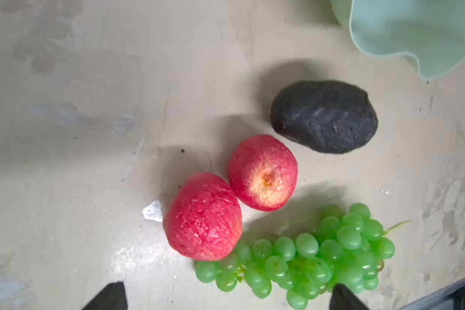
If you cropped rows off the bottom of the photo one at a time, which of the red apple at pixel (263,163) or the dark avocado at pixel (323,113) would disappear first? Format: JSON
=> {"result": "the red apple"}
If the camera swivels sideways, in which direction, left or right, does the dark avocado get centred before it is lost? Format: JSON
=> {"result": "right"}
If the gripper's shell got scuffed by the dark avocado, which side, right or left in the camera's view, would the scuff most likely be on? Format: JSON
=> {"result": "right"}
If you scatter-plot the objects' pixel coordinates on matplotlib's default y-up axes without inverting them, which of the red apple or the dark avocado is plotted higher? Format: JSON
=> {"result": "the red apple"}
